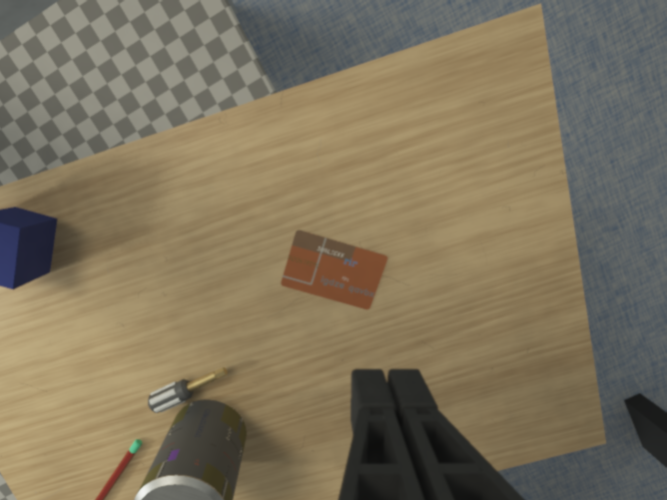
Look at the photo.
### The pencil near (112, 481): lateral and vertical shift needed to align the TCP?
left 22.2 centimeters, down 26.2 centimeters

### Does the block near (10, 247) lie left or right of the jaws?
left

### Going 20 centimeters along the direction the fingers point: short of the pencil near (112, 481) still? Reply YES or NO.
YES

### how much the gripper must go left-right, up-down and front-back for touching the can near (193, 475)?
left 10.7 centimeters, down 17.1 centimeters, forward 16.8 centimeters

